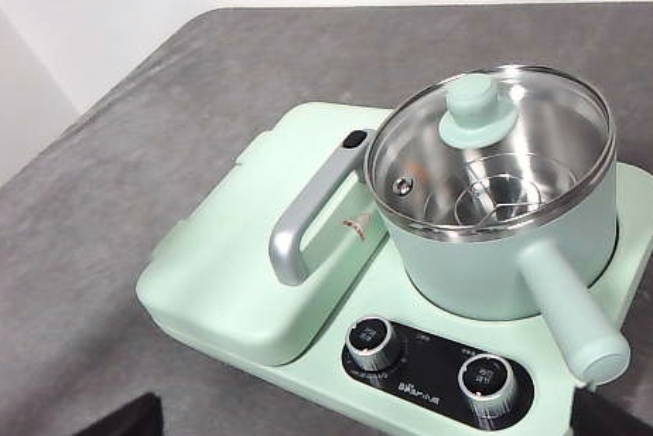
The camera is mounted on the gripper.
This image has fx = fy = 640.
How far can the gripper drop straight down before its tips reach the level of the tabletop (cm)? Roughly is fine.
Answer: 30 cm
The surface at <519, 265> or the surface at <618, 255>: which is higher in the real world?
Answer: The surface at <519, 265>
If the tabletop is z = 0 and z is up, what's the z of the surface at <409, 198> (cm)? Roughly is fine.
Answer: 13 cm
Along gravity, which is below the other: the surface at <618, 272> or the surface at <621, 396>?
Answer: The surface at <621, 396>
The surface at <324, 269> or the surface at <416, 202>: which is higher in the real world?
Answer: The surface at <416, 202>
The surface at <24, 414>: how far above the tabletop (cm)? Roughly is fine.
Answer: 0 cm
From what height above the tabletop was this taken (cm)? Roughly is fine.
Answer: 40 cm
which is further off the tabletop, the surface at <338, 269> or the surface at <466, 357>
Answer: The surface at <338, 269>
